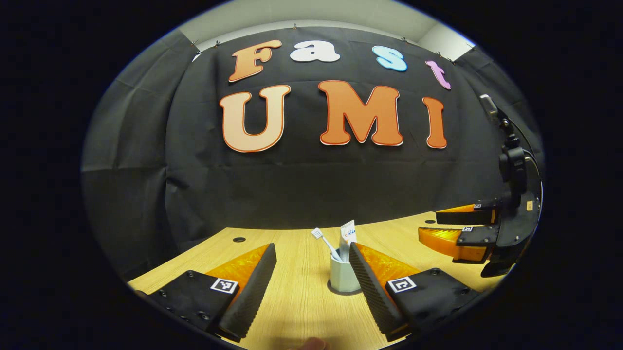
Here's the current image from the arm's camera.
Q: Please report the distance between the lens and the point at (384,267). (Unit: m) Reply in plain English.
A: The point at (384,267) is at a depth of 0.087 m.
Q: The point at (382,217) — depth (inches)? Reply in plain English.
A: In this image, the depth of the point at (382,217) is roughly 26.3 in.
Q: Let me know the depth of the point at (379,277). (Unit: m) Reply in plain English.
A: The camera sees the point at (379,277) at a depth of 0.074 m.
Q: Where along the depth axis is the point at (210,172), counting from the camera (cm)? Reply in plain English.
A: Along the camera's viewing axis, the point at (210,172) is 59.1 cm out.
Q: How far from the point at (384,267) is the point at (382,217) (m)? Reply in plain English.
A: distance from the point at (382,217) to the point at (384,267) is roughly 0.656 m
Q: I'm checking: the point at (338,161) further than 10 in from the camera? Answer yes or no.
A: yes
